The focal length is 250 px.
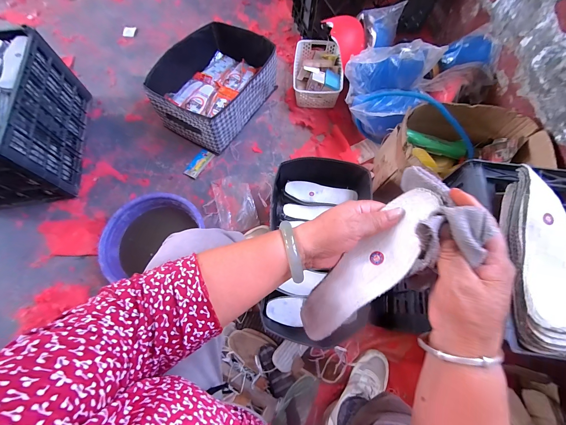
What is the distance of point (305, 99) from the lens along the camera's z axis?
1010 millimetres

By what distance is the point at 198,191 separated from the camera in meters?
0.90

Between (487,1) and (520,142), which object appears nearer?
(520,142)

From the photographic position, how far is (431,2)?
3.837 feet

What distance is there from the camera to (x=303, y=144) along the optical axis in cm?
99.0

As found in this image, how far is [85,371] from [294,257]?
19.6 centimetres

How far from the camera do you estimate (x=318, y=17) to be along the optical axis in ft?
3.42

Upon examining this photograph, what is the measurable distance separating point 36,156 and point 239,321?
78.6 centimetres

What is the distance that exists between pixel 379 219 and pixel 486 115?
2.422ft

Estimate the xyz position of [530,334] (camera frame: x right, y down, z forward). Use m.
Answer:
(0.298, 0.147, 0.300)

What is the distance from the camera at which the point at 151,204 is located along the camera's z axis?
30.90 inches

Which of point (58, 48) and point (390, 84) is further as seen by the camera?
point (58, 48)

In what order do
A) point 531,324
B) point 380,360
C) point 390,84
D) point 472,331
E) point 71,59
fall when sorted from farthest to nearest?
point 71,59, point 390,84, point 380,360, point 531,324, point 472,331

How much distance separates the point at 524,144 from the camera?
71.3 cm

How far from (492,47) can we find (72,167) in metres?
1.56

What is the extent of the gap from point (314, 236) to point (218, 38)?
1.09 metres

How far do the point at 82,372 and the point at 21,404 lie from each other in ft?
0.12

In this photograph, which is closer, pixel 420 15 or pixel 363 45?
pixel 363 45

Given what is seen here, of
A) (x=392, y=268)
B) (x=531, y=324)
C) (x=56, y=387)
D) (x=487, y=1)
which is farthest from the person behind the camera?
(x=487, y=1)

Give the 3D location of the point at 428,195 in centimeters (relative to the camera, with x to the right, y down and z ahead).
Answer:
(15.1, -1.8, 25.8)

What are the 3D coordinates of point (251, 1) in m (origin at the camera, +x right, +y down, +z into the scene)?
(-0.167, -1.103, 1.301)

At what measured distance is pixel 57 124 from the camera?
849 mm

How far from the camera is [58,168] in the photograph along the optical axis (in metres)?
0.84
